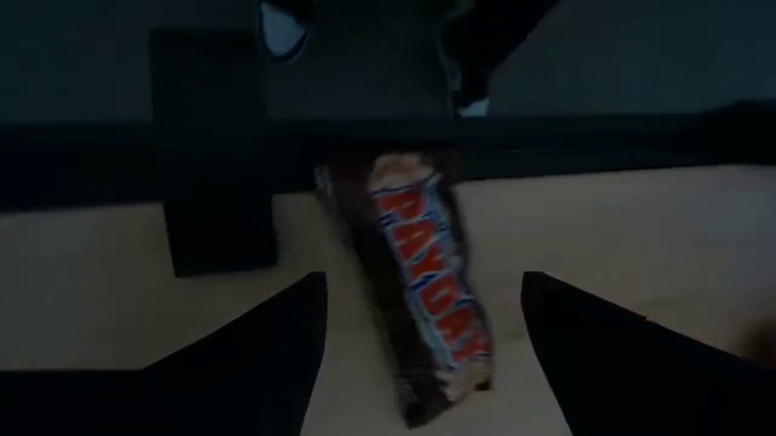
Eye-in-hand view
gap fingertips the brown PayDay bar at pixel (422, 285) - 1 centimeter
